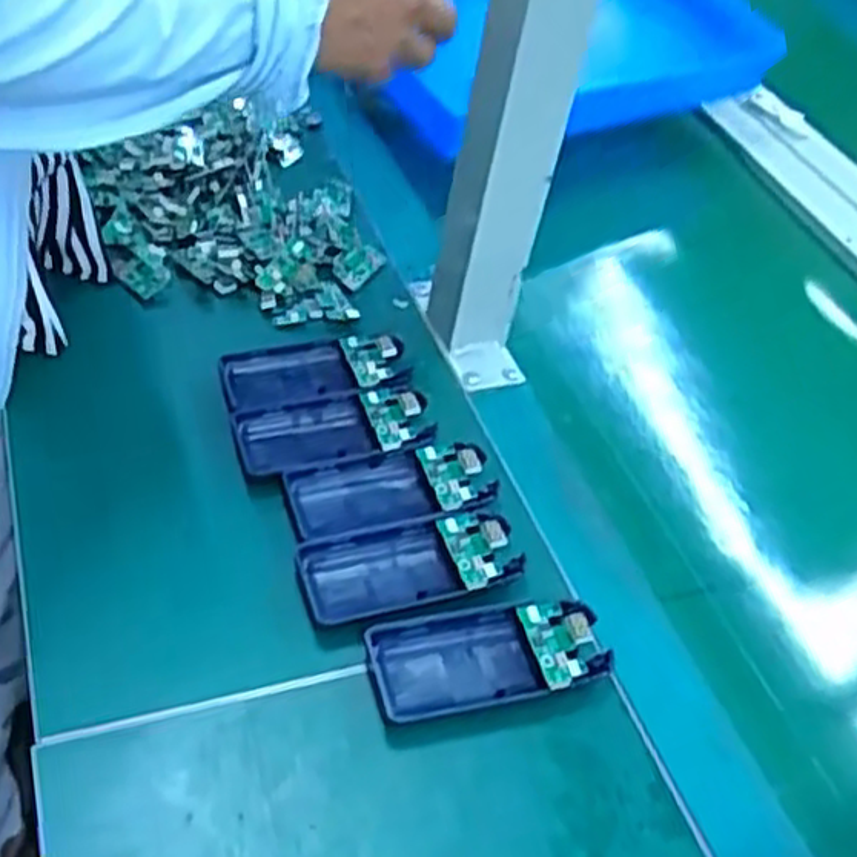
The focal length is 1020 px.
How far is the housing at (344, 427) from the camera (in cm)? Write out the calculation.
Opposite edges: (235, 447), (426, 407)
Real span ~ 10.2 cm
Span in pixels = sqrt((426 - 235)**2 + (447 - 407)**2) = 195 px
Distance from the camera = focal length * real span / span in pixels = 1020 * 10.2 / 195 = 53.4 cm
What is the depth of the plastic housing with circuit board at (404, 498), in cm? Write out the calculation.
Opposite edges: (287, 511), (485, 468)
Real span ~ 10.0 cm
Span in pixels = sqrt((485 - 287)**2 + (511 - 468)**2) = 203 px
Distance from the camera = focal length * real span / span in pixels = 1020 * 10.0 / 203 = 50.2 cm
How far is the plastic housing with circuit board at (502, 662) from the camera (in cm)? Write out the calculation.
Opposite edges: (376, 697), (610, 651)
Real span ~ 10.4 cm
Span in pixels = sqrt((610 - 376)**2 + (697 - 651)**2) = 238 px
Distance from the camera = focal length * real span / span in pixels = 1020 * 10.4 / 238 = 44.6 cm
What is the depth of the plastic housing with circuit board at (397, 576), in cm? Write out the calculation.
Opposite edges: (300, 590), (510, 540)
Real span ~ 10.0 cm
Span in pixels = sqrt((510 - 300)**2 + (590 - 540)**2) = 216 px
Distance from the camera = focal length * real span / span in pixels = 1020 * 10.0 / 216 = 47.2 cm
